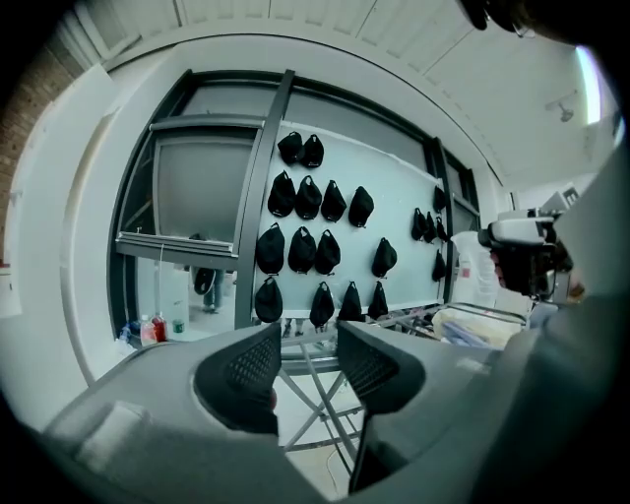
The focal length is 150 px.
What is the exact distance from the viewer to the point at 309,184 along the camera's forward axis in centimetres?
85.1

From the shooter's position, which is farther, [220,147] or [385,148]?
[385,148]

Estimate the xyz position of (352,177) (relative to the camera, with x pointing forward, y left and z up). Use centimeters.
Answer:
(96.7, -28.3, 49.1)

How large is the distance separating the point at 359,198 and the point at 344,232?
23.7cm

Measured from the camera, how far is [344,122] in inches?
42.60

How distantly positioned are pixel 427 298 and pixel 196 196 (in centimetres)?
203.8

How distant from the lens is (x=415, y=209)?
1.10 meters

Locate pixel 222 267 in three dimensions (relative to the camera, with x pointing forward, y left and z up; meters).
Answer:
(0.673, 0.444, -0.097)

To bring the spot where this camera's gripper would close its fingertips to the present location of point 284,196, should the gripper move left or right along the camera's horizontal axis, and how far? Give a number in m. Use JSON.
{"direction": "left", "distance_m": 0.160}

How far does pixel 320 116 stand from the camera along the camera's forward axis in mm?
1033

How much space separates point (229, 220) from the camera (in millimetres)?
902

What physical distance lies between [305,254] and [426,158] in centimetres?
183.7

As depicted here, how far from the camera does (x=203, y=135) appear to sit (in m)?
0.72

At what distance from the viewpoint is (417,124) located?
1.13m

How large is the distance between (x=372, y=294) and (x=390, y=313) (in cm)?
24.9

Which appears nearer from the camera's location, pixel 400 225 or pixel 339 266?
pixel 339 266

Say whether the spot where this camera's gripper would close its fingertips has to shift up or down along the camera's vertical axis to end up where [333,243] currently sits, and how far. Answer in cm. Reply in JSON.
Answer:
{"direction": "up", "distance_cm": 7.7}

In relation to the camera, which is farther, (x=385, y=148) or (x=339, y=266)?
(x=385, y=148)

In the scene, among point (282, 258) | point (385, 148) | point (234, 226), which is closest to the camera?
point (282, 258)

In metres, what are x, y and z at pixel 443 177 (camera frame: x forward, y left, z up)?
(1.179, -1.376, 0.738)

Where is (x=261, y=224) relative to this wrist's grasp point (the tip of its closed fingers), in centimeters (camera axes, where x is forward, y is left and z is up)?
(68.2, 28.9, 17.9)

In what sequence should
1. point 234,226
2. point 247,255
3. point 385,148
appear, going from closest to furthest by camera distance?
point 247,255
point 234,226
point 385,148

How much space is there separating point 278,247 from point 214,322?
2.195ft

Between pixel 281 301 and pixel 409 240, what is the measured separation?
41.86 inches

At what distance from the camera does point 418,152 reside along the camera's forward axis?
1319 mm

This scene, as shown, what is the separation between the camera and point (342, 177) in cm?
94.6

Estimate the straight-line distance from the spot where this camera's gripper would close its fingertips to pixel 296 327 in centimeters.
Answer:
84.4
